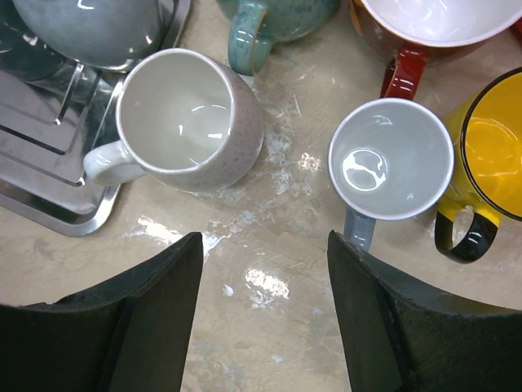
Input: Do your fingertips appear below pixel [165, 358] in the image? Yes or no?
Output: no
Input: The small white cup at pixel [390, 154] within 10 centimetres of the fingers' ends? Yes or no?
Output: no
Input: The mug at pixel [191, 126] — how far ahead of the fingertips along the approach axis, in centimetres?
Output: 15.1 centimetres
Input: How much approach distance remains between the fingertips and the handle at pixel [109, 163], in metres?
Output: 0.072 metres
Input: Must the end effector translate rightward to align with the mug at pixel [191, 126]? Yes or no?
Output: no
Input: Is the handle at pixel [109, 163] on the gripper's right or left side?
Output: left
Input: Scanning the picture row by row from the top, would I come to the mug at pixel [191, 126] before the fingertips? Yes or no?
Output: yes
